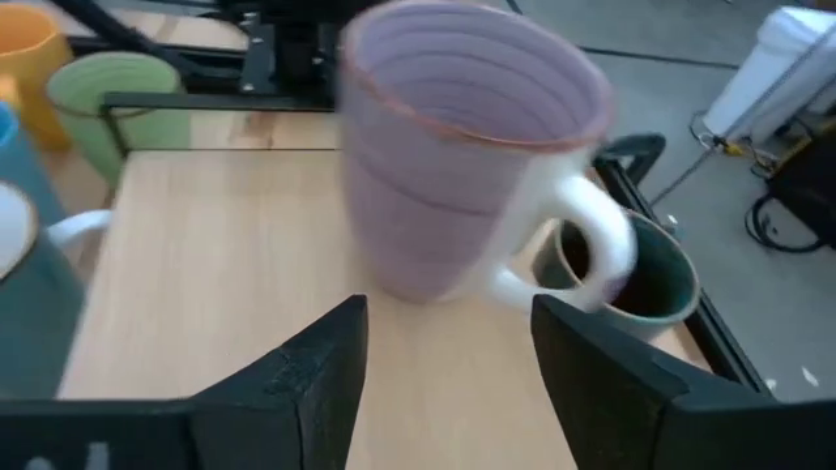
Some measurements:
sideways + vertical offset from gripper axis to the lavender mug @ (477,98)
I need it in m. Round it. right 0.01 and up 0.05
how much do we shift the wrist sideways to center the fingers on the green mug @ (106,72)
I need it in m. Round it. left 0.26
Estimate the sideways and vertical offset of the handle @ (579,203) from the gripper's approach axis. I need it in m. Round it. right 0.04 and up 0.02
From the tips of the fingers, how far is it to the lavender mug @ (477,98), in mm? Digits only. 103
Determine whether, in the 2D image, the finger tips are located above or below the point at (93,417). above
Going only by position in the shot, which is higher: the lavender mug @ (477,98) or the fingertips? the lavender mug @ (477,98)
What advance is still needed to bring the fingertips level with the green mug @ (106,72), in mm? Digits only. 261
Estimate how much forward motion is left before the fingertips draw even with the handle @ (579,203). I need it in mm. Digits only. 26
